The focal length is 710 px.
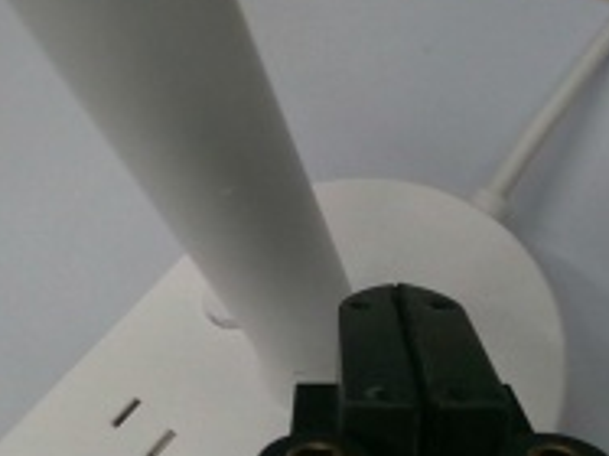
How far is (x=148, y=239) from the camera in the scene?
225 millimetres

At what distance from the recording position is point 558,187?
197 mm

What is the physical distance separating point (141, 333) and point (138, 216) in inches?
2.84

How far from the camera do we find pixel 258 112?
9.0 cm

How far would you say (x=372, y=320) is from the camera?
0.299 ft

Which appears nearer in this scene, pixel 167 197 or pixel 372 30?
pixel 167 197

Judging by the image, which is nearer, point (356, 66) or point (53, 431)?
point (53, 431)

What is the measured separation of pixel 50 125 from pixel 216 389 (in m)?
0.16

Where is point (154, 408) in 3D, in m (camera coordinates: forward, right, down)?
(0.154, -0.033, 0.040)

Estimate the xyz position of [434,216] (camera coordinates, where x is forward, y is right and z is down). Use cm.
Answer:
(16.6, 3.1, -0.2)

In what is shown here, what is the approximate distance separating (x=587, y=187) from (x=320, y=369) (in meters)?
0.11

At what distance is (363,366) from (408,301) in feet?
0.06

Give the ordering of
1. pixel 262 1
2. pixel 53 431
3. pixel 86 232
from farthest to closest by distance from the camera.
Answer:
pixel 262 1
pixel 86 232
pixel 53 431

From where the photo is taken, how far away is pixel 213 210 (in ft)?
0.32

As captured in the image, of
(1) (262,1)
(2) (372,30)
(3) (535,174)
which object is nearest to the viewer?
(3) (535,174)

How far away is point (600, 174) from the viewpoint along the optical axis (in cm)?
19.5

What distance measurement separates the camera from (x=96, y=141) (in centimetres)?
25.9

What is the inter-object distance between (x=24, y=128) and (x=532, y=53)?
0.608 ft

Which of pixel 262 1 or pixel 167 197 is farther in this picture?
pixel 262 1

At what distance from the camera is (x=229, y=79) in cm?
8.4

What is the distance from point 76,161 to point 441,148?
0.13 m

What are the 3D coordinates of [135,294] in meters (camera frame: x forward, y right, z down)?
(0.213, -0.051, 0.020)

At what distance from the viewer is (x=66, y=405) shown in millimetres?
161
